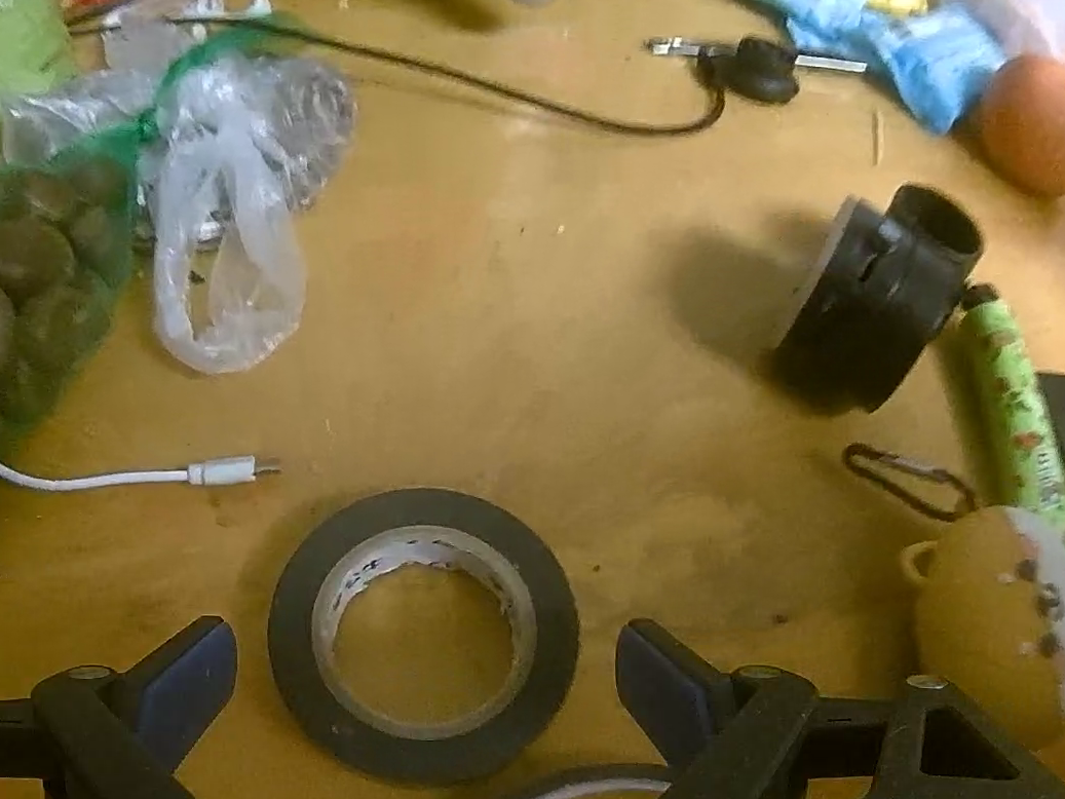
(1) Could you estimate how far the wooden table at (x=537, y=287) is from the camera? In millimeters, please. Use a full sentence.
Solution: In this image, the depth of the wooden table at (x=537, y=287) is roughly 205 mm.
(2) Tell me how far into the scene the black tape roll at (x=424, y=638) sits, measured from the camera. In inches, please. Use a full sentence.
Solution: The camera sees the black tape roll at (x=424, y=638) at a depth of 6.4 in.
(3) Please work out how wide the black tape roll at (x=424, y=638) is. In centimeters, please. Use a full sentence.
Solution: The black tape roll at (x=424, y=638) is roughly 6.4 cm across.
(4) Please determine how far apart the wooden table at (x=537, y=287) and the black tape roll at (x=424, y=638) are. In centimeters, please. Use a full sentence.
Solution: distance from the wooden table at (x=537, y=287) to the black tape roll at (x=424, y=638) is roughly 10.1 cm
